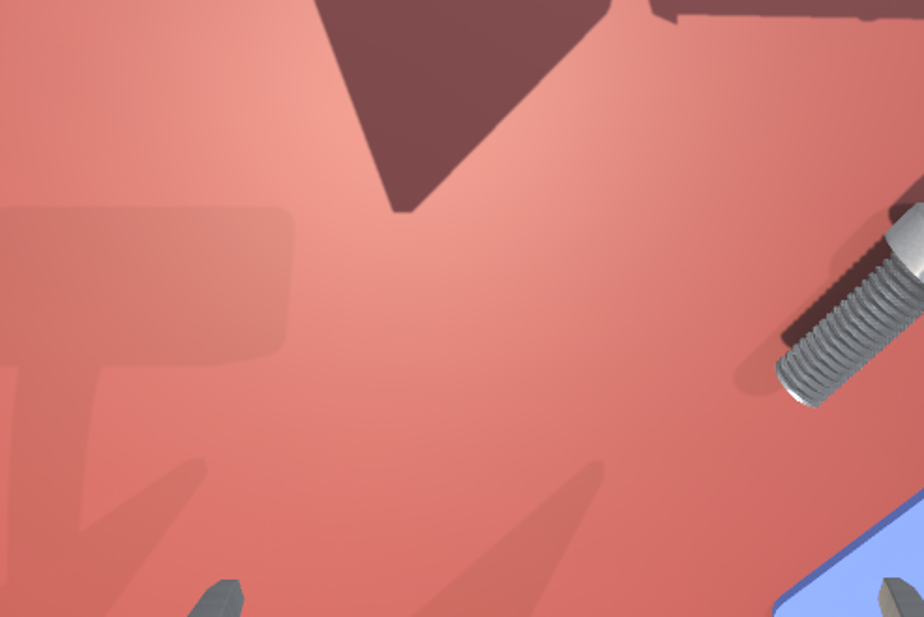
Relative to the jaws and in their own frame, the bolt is 0.060 meters to the right, 0.008 meters up and 0.052 meters forward.
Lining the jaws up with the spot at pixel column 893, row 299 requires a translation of 0.060 meters to the right and 0.009 meters up.
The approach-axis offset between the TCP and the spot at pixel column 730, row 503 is 0.066 meters.
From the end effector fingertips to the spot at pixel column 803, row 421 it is 0.091 meters.
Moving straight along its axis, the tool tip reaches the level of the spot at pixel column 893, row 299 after 0.052 meters.
